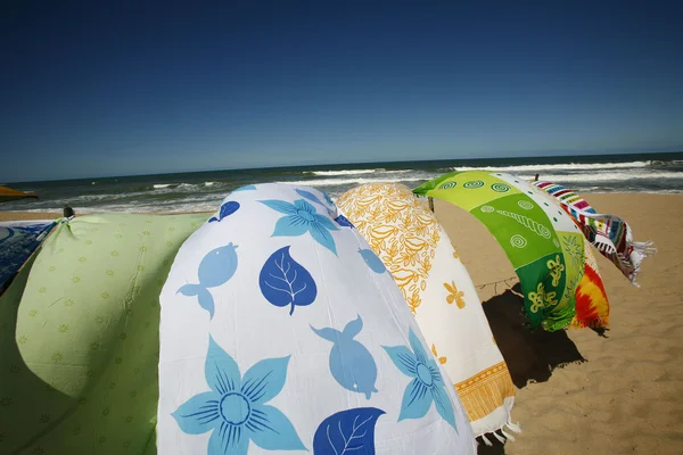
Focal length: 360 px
Looking at this photo, what's the depth of the striped towel at (603, 231)?
A) 4.4 feet B) 2.3 feet C) 8.3 feet
C)
